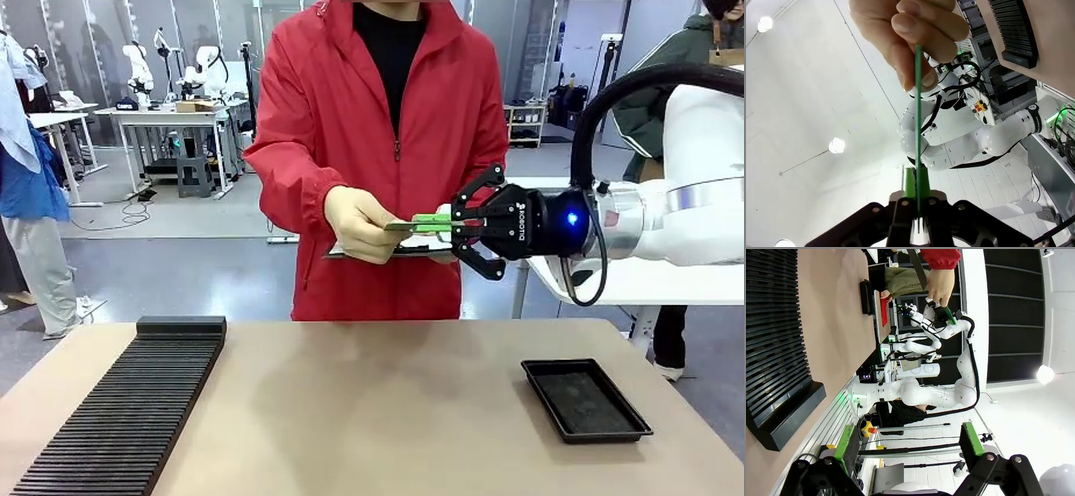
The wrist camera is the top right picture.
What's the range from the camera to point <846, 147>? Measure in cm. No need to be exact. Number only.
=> 602
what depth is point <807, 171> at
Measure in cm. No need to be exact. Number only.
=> 494
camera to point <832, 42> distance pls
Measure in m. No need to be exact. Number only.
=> 4.35
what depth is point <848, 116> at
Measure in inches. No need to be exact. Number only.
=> 217
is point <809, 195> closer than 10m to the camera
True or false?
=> True
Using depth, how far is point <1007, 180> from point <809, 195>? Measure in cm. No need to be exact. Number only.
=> 511
